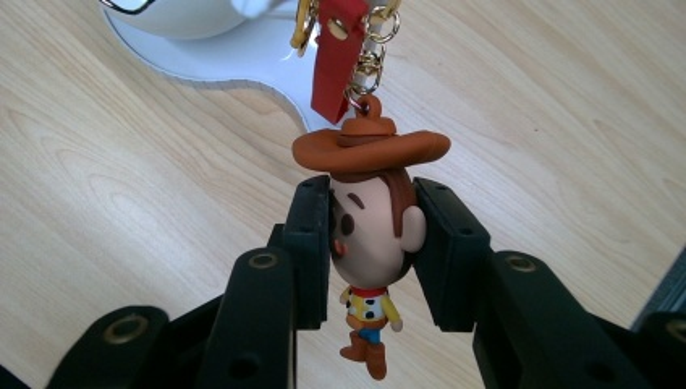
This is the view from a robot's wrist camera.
pixel (442, 313) distance from lens (meters)	0.081
distance from camera to pixel (364, 146) (meters)	0.089
distance camera to pixel (194, 167) (meters)	0.265
point-to-point distance pixel (194, 167)–pixel (364, 146) (meters)	0.211
camera-to-pixel (34, 145) distance (meters)	0.258
pixel (578, 135) depth (meters)	0.288
pixel (662, 106) observed depth (meters)	0.295
